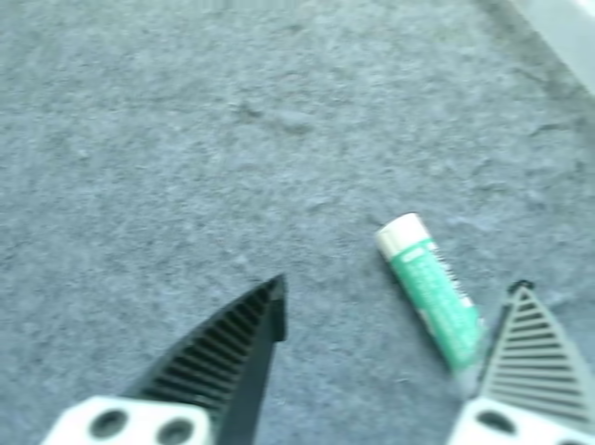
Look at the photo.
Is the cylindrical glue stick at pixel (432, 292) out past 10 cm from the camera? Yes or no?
Yes.

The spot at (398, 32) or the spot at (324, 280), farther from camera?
spot at (398, 32)

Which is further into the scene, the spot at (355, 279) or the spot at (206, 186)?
spot at (206, 186)

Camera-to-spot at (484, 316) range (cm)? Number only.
16.9

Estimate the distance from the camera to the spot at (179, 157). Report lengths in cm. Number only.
22.0

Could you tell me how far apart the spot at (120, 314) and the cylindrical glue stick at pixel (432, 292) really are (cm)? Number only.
14.3

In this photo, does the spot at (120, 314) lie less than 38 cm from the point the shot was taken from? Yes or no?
Yes.

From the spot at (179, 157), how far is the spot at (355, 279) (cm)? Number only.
11.1

